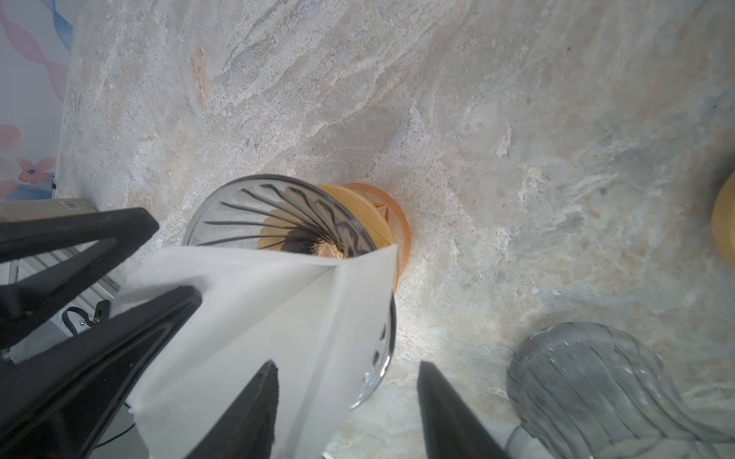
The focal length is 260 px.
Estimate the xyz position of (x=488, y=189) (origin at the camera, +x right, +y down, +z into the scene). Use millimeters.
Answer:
(122, -32, 223)

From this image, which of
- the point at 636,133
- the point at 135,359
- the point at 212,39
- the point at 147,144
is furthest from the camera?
the point at 147,144

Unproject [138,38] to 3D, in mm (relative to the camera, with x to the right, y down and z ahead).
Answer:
(-245, -210, 301)

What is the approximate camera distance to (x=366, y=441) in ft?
0.989

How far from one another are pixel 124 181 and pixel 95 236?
1.075ft

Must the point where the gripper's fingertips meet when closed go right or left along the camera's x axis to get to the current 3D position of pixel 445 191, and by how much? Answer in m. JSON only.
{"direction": "right", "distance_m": 0.089}

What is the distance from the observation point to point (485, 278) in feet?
0.774

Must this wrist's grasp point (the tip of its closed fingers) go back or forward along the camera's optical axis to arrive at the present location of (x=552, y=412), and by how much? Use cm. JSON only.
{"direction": "forward", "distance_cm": 8.6}

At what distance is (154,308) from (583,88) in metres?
0.293

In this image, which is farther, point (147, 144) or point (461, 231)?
point (147, 144)

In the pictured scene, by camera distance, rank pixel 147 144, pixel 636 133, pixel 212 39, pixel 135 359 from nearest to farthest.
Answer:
pixel 135 359
pixel 636 133
pixel 212 39
pixel 147 144

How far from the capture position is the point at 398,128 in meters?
0.236

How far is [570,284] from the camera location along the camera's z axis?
21.7 cm

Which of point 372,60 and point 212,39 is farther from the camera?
point 212,39

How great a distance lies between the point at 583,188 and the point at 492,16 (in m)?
0.147

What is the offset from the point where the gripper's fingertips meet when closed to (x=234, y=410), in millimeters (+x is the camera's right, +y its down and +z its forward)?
(-30, -4, -24)

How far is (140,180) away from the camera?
0.336 m

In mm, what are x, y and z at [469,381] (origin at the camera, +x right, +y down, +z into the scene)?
(121, 142, 256)

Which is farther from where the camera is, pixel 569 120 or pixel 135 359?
pixel 569 120

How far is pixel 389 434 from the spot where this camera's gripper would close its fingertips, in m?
0.263

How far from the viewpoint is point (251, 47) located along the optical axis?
0.263 m

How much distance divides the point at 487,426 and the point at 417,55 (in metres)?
0.337

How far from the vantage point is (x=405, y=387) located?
27.6 centimetres

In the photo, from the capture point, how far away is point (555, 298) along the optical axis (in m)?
0.223

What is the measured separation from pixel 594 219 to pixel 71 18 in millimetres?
676

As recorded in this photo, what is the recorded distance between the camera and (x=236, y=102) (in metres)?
0.278

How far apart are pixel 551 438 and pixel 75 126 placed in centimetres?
60.7
